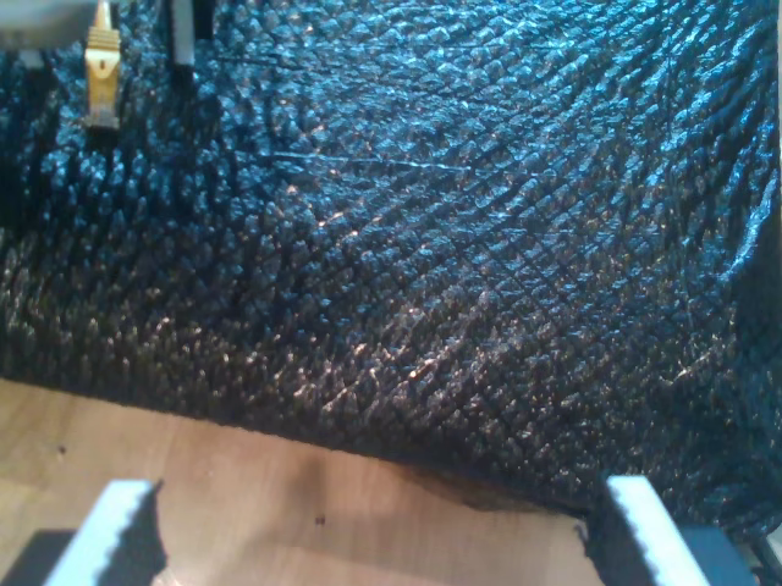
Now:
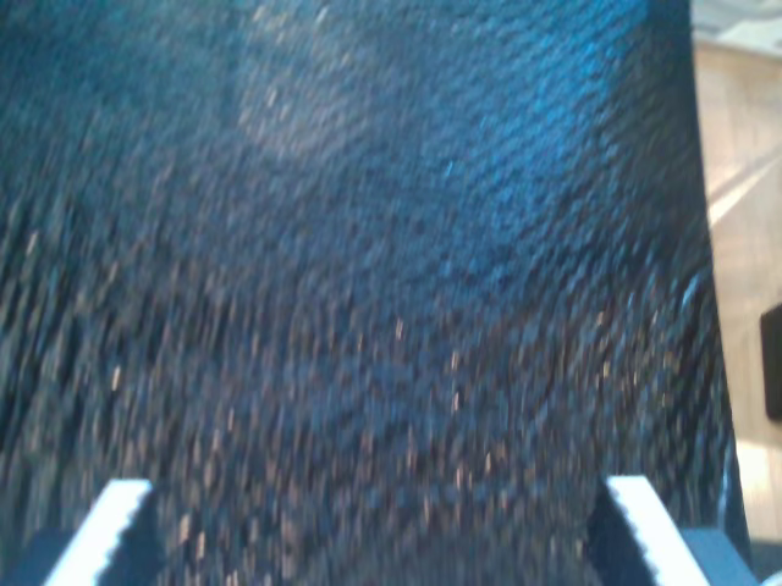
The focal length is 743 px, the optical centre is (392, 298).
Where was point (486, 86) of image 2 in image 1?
out of view
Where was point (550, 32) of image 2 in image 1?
out of view
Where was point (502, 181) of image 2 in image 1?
out of view
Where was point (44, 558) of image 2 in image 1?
on the gripper
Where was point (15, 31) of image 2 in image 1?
out of view
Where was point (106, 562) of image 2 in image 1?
on the gripper
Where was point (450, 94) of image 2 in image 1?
out of view
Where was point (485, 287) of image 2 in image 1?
out of view
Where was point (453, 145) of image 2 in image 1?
out of view
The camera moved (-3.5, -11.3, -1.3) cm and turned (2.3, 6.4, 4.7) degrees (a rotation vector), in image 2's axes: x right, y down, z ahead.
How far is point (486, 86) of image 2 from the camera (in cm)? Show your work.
Same point in image 1: out of view, so can't triangulate
Estimated depth ≈ 38.8 cm
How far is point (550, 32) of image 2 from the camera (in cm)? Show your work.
Same point in image 1: out of view, so can't triangulate
Estimated depth ≈ 40.8 cm
